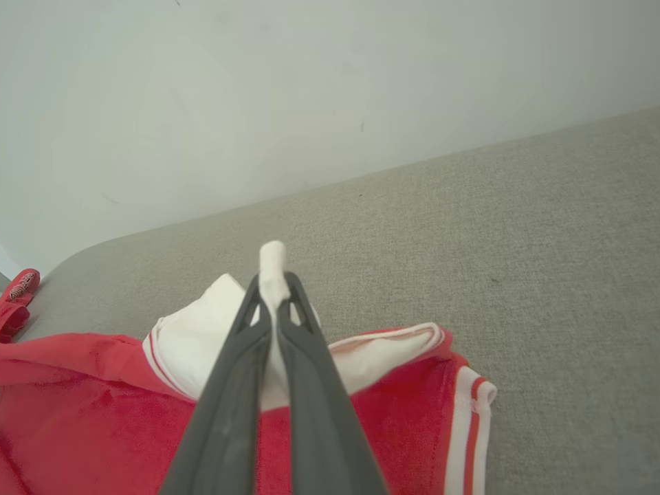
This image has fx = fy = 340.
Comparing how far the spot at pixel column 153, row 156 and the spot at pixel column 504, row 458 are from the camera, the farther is the spot at pixel column 153, row 156.
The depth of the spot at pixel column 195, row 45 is 434 mm.
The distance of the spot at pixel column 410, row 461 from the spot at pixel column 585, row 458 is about 64 mm.
